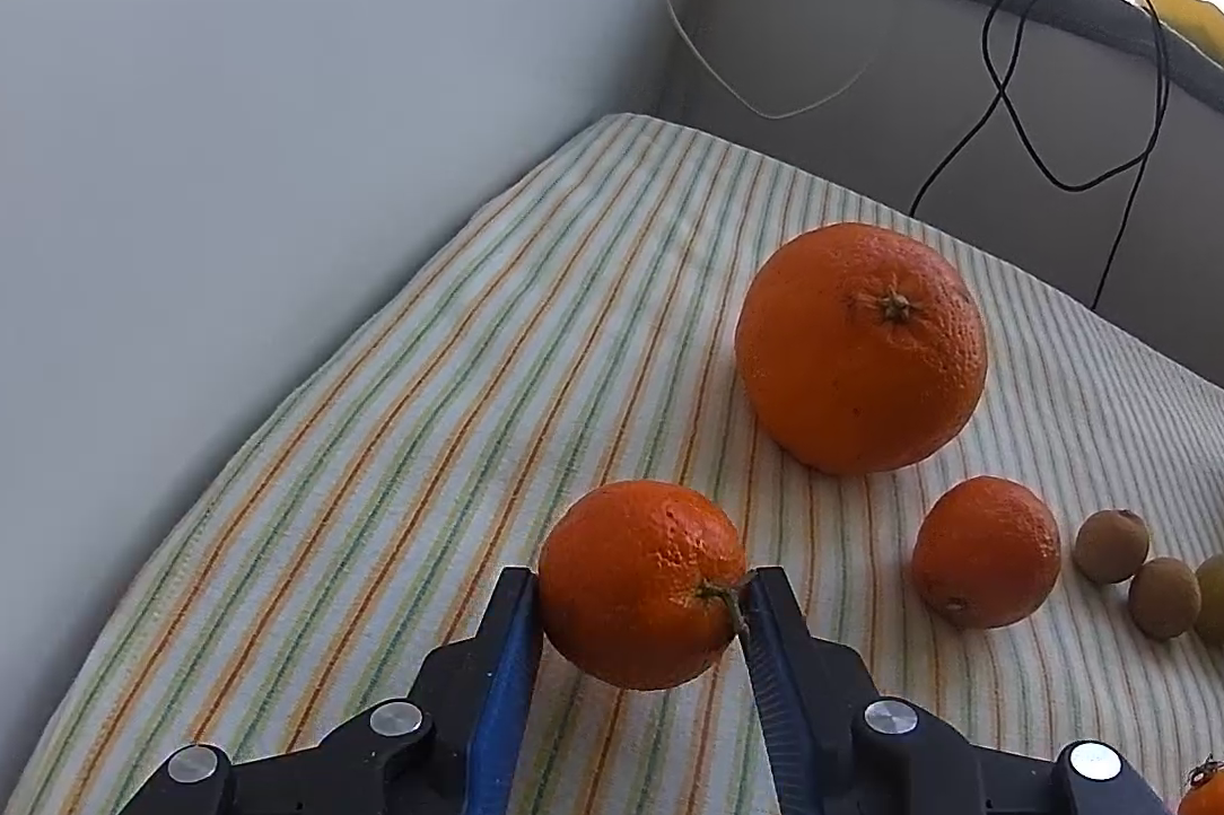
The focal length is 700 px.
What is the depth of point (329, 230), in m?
0.164
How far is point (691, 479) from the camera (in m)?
0.171
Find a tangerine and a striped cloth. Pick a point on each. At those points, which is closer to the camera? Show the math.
Tangerine: at (641, 584), depth ~ 10.4 cm
Striped cloth: at (455, 382), depth ~ 17.6 cm
Compare the depths: 10.4 < 17.6
Closer to the camera: tangerine
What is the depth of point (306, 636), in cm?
11.8
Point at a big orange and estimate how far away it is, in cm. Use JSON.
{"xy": [862, 348], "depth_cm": 16.4}
